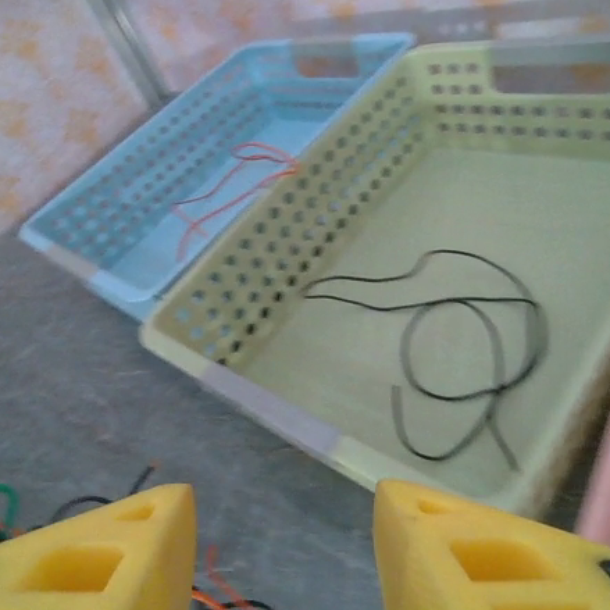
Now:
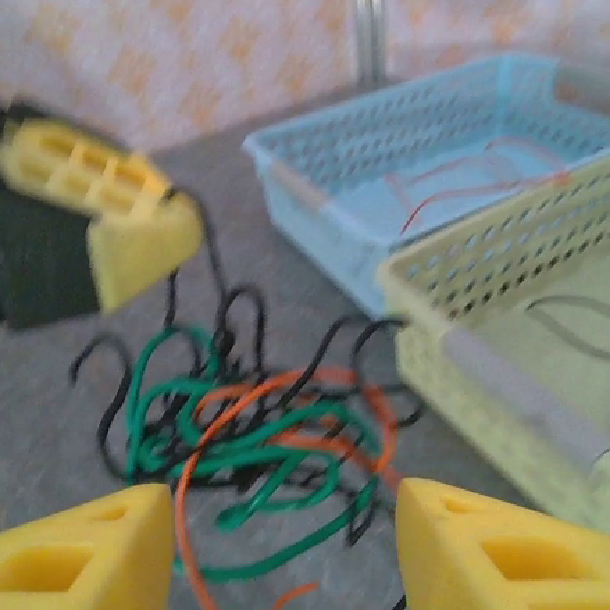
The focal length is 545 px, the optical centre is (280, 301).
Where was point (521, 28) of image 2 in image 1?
[255, 15]
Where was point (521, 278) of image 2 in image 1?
[305, 265]
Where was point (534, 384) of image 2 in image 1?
[273, 399]
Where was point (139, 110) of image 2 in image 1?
out of view
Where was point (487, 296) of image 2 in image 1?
[277, 295]
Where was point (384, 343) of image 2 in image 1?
hidden
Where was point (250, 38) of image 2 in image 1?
[20, 111]
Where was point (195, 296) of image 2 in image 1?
[34, 398]
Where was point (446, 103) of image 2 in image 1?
[210, 113]
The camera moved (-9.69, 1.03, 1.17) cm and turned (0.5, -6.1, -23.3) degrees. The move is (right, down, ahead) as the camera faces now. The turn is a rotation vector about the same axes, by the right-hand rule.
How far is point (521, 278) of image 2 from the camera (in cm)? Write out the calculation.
In image 1: (305, 265)
Lens distortion: small
With the camera's turn undone = (305, 265) rotated by (-0.5, 6.1, 23.3) degrees = (373, 294)
Parallax in x = 373 - 521 = -148 px
Pixels from centre = 373 - 280 = 93 px
Depth = (focal length · move right - pixels from centre · move ahead) / parallax = (545 · (-9.69) - 93 · 1.17) / (-148) = (-5281.05 - 108.81) / (-148) = -5389.86 / (-148) = 36.4 cm
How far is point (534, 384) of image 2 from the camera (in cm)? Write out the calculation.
In image 1: (273, 399)
Lens distortion: small
With the camera's turn undone = (273, 399) rotated by (-0.5, 6.1, 23.3) degrees = (290, 405)
Parallax in x = 290 - 534 = -244 px
Pixels from centre = 290 - 280 = 10 px
Depth = (focal length · move right - pixels from centre · move ahead) / parallax = (545 · (-9.69) - 10 · 1.17) / (-244) = (-5281.05 - 11.7) / (-244) = -5292.75 / (-244) = 21.7 cm
